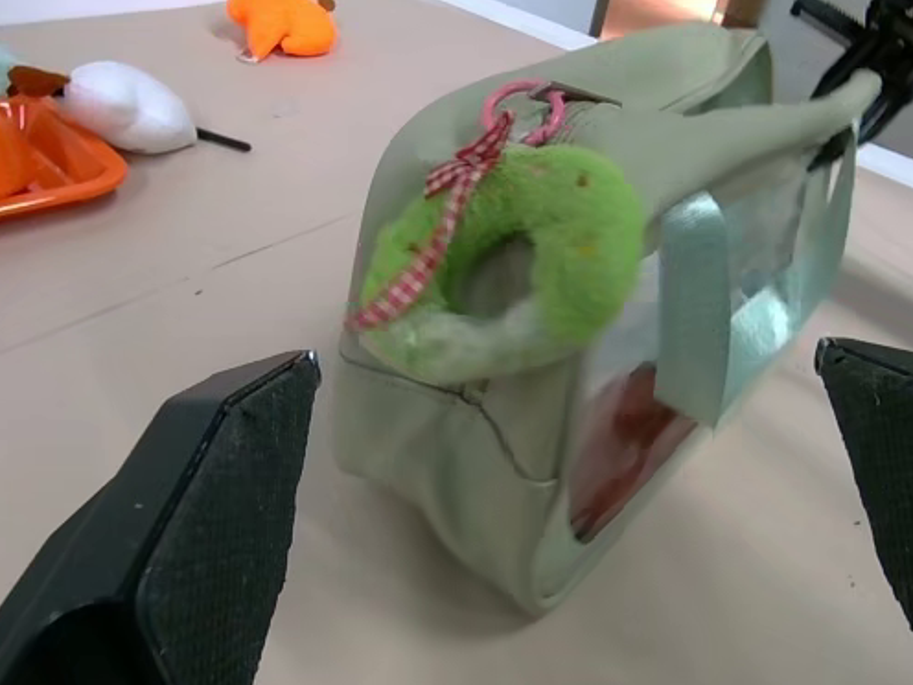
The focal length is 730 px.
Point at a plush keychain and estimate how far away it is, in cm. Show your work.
Position in the image: (566, 197)
Opposite edges: (414, 376), (598, 152)
Size in pixels = √((598 - 414)² + (376 - 152)²) = 290 px
Real size ≈ 7.2 cm
Depth = focal length · real size / size in pixels = 730 · 7.2 / 290 = 18.1 cm
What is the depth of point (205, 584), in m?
0.067
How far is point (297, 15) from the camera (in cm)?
61.1
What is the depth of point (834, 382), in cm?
9.8
